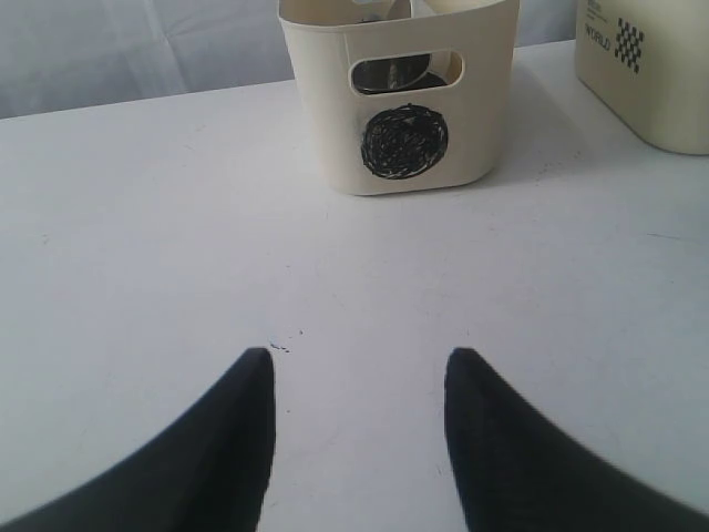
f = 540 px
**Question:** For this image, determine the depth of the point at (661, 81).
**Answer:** about 407 mm

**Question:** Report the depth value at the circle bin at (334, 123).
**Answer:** about 379 mm

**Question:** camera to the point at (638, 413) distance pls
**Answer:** about 260 mm

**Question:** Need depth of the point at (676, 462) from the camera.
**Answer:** about 239 mm

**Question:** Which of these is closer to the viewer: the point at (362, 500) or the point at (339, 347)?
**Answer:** the point at (362, 500)

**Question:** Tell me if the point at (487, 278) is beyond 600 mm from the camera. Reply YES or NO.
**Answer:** NO

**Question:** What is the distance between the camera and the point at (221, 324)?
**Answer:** about 341 mm

